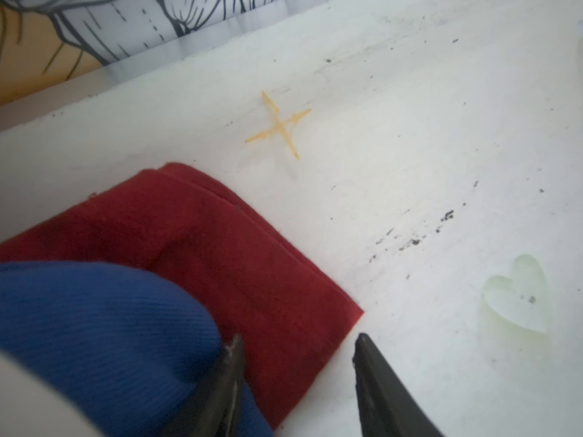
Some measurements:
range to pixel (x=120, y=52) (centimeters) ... 13.6
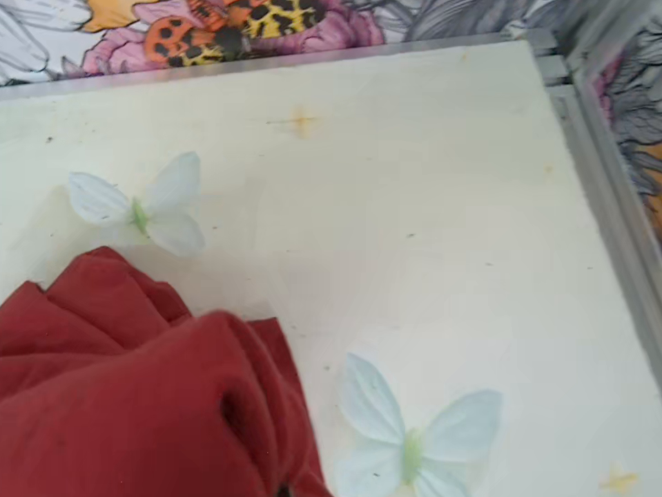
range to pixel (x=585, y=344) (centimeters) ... 34.4
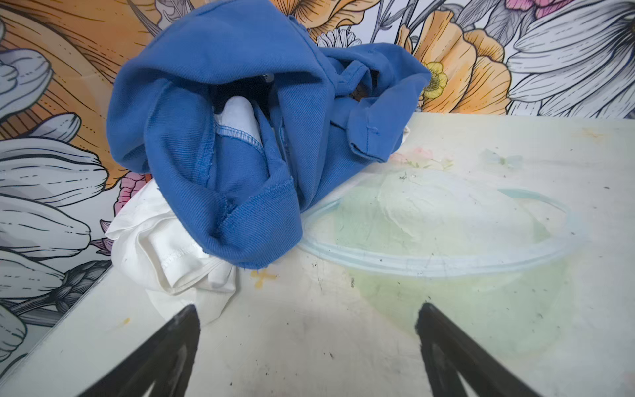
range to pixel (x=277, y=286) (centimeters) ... 19.1
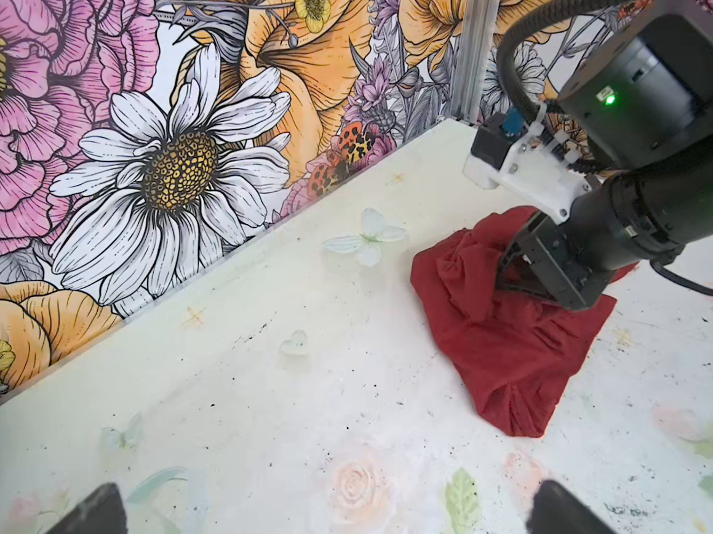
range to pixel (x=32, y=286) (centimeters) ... 42.6
